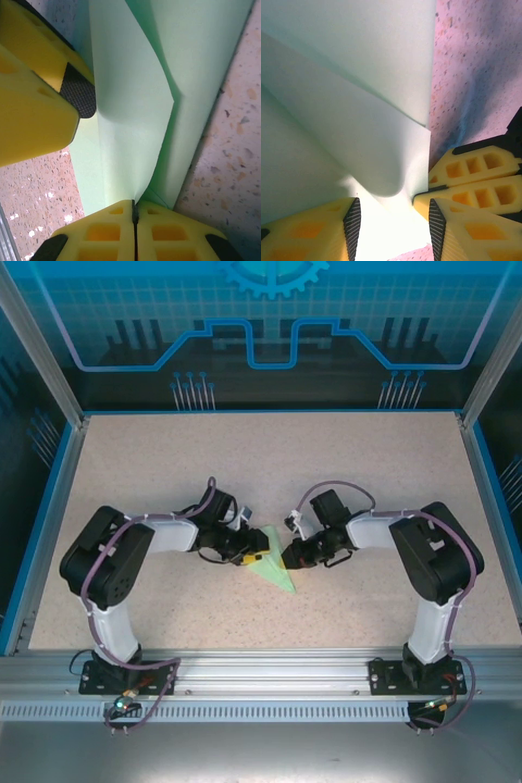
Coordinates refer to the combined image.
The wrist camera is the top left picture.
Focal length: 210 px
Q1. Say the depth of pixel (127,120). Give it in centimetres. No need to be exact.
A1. about 9 centimetres

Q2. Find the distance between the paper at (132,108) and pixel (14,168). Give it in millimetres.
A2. about 183 millimetres

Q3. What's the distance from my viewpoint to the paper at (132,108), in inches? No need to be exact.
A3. about 4 inches

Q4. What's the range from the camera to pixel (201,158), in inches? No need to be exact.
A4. about 3 inches

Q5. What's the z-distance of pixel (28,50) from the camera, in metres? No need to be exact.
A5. about 0.10 metres

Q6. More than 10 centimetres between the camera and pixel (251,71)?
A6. nope

